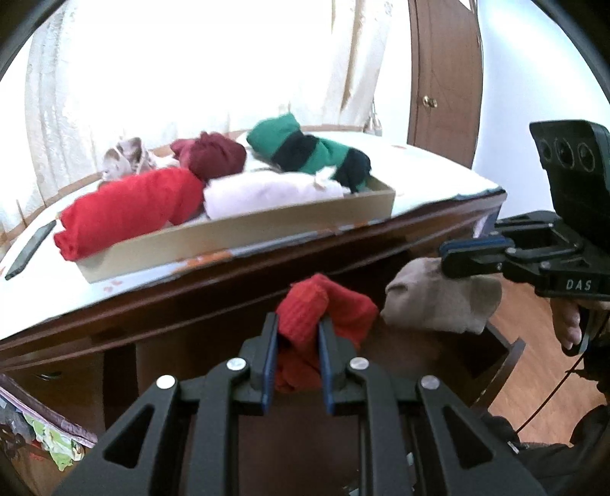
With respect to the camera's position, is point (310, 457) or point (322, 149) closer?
point (310, 457)

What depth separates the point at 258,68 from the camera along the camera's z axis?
0.462 m

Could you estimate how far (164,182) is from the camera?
0.161 meters

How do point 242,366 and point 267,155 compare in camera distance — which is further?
point 267,155

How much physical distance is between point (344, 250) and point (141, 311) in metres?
0.188

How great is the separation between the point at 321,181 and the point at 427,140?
107.8 centimetres

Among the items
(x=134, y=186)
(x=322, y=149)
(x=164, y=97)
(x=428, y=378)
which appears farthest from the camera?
(x=164, y=97)

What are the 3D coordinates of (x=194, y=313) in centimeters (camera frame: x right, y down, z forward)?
(-8.8, 4.4, 18.0)

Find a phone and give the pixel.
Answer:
(29, 250)

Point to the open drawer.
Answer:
(503,352)

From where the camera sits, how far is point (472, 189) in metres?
0.318

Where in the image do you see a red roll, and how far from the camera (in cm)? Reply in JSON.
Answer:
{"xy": [305, 312], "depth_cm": 9.9}

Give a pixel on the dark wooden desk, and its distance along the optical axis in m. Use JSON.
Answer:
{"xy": [229, 290], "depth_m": 0.184}

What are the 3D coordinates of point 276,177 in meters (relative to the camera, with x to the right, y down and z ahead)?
(-0.019, -0.073, 0.197)

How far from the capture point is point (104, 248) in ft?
0.428

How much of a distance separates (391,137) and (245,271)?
955 millimetres

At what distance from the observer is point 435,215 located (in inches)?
10.26

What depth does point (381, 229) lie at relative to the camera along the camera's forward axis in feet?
0.743

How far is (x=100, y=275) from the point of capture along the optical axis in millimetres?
150

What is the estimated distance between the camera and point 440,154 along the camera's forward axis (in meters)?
0.999

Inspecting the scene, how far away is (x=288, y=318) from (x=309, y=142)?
19.2cm
